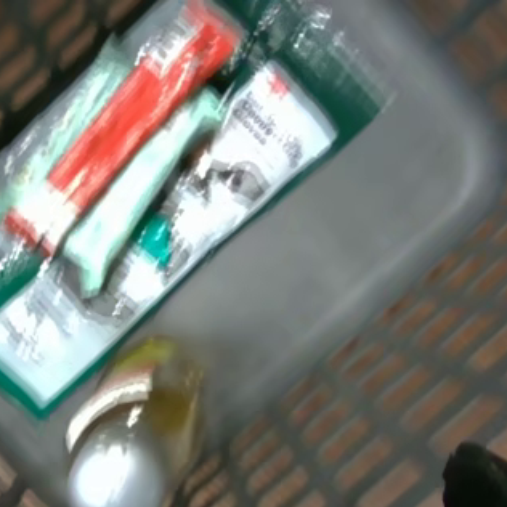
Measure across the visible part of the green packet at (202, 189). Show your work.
Real size ≈ 28.7 cm
Endpoints: (8, 393), (341, 45)
Size in the image = √((341 - 8)² + (393 - 45)²) = 482 px
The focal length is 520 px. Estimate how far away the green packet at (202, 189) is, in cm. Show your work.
Depth = focal length × real size / size in the image = 520 × 28.7 / 482 = 31.0 cm
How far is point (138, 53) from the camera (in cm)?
27.8
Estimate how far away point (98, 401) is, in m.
0.20
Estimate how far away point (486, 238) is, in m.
0.28
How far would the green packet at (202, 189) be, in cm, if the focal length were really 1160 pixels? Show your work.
Depth = focal length × real size / size in the image = 1160 × 28.7 / 482 = 69.1 cm
